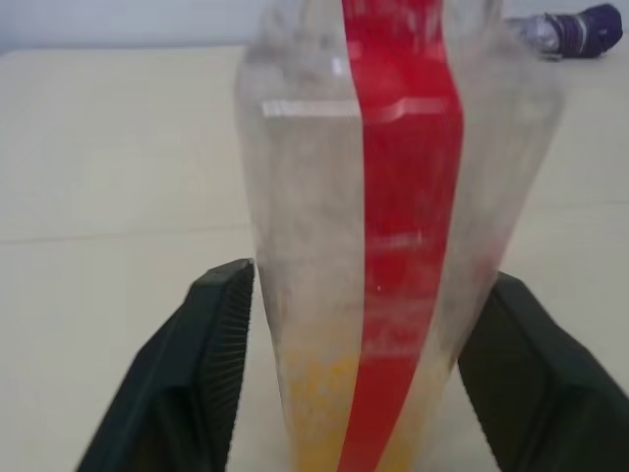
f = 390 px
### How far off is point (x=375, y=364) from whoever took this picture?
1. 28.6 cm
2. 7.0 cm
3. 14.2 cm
2

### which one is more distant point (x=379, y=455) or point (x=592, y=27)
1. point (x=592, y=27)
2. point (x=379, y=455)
1

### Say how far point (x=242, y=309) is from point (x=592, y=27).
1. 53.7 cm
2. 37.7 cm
1

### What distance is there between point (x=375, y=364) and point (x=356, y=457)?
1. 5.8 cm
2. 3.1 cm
2

